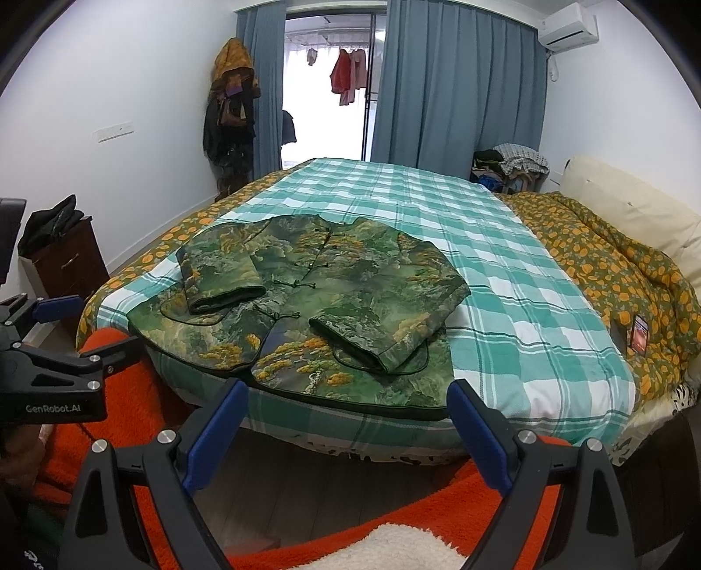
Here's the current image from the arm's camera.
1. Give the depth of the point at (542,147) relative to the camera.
Approximately 181.3 cm
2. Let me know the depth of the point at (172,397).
Approximately 44.4 cm
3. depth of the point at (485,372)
Approximately 38.5 cm
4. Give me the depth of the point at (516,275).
Approximately 67.0 cm
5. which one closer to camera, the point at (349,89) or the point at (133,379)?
The point at (133,379)
